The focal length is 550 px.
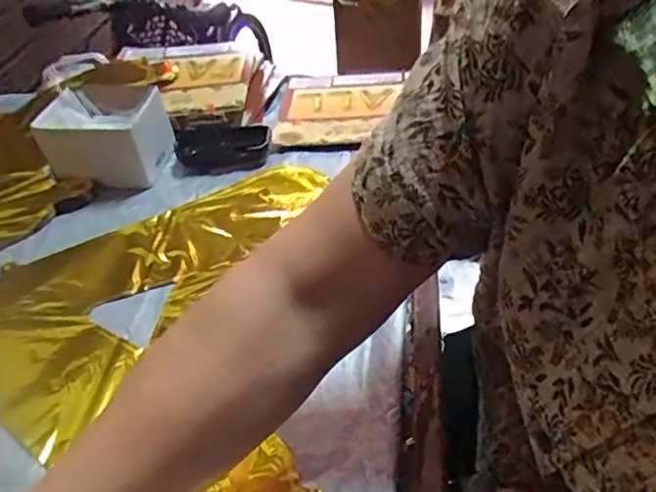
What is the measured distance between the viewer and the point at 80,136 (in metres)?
0.596

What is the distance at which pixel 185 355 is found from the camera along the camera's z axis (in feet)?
0.933

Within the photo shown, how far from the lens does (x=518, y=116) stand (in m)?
0.255

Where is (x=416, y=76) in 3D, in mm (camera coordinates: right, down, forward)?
(45, -87, 281)

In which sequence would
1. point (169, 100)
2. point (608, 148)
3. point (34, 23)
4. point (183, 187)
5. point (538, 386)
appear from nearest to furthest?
point (608, 148) < point (538, 386) < point (183, 187) < point (169, 100) < point (34, 23)

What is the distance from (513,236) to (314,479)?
0.206m

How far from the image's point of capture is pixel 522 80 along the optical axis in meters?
0.244

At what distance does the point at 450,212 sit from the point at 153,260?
13.59 inches

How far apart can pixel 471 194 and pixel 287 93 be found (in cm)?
52.0

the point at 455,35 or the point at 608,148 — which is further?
the point at 455,35

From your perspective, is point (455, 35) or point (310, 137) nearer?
point (455, 35)

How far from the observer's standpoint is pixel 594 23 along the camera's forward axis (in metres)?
0.215

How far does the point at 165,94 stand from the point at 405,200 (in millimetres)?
501

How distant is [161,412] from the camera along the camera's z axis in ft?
0.910

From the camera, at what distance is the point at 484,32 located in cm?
25.0

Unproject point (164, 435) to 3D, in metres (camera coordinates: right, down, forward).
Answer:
(-0.082, 0.096, 0.277)

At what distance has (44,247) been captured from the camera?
0.563 metres

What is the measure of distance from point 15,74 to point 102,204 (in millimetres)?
1176

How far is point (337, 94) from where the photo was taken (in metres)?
0.715

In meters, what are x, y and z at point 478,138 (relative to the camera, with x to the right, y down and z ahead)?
(0.071, -0.051, 0.258)

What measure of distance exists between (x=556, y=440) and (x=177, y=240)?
1.294ft

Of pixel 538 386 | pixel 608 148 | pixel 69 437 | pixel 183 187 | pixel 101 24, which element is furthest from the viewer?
pixel 101 24

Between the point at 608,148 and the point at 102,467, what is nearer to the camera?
the point at 608,148
